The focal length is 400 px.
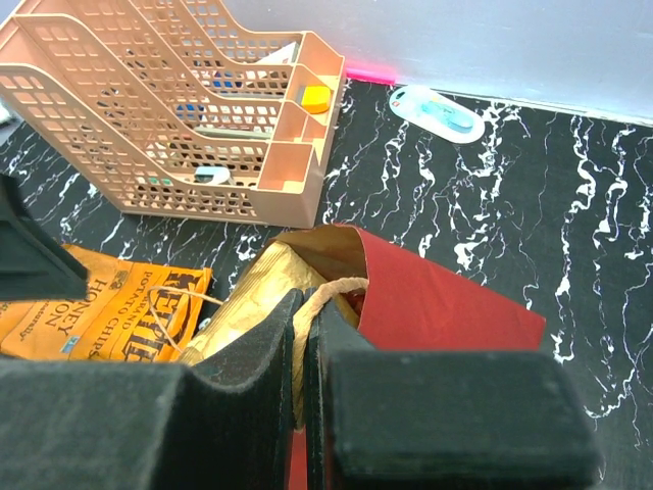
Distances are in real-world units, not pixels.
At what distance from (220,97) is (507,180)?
1.449 feet

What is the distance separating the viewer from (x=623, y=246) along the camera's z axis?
50.9 cm

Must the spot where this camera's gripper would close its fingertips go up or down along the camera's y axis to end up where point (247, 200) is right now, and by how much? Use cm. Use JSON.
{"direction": "up", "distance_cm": 8.3}

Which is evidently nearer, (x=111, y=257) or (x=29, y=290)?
(x=29, y=290)

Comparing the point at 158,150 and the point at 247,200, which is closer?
the point at 247,200

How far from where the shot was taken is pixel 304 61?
645mm

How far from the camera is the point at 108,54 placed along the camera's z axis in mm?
460

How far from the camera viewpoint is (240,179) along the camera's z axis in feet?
2.072

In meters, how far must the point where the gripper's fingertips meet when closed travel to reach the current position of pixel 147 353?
0.406

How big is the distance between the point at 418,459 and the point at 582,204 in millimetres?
622

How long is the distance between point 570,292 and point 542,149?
22.8 centimetres

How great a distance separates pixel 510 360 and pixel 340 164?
0.612 m

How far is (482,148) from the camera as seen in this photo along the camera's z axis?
61.0 cm

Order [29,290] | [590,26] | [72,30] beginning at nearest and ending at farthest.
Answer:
[29,290] < [72,30] < [590,26]

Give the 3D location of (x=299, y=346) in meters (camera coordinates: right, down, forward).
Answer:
(-0.008, 0.027, 0.113)

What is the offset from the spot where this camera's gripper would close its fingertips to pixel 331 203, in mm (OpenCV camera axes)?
(14, -84, 449)

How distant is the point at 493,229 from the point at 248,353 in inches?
20.46

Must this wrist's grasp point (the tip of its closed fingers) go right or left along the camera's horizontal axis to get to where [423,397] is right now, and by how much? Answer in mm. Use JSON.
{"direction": "right", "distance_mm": 16}

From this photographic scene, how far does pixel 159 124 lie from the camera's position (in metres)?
0.559

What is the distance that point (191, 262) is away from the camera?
580 millimetres

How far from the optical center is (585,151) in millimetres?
584

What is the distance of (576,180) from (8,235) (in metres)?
0.654

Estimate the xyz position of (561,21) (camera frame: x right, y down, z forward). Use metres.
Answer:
(0.323, -0.313, 0.547)

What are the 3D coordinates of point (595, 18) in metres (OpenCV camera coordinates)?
(0.358, -0.307, 0.531)

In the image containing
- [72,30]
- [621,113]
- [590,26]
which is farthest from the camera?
[621,113]

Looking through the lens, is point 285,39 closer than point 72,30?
No

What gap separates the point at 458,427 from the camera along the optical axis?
31mm
